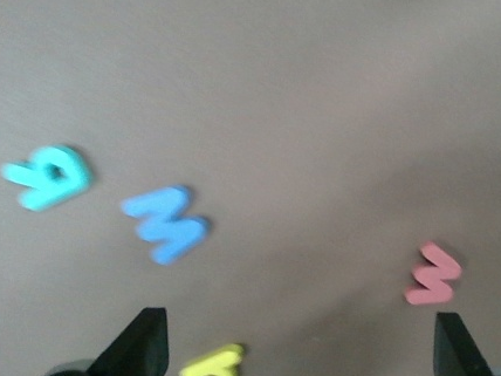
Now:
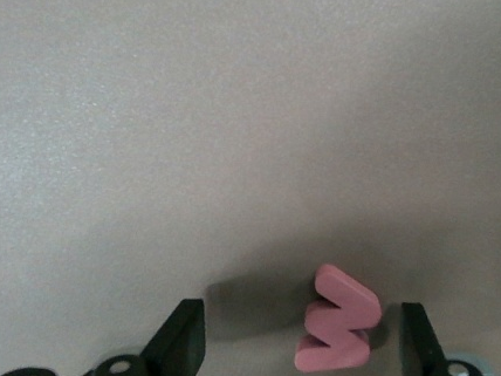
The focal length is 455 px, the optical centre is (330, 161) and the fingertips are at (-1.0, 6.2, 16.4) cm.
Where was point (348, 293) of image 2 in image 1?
[441, 257]
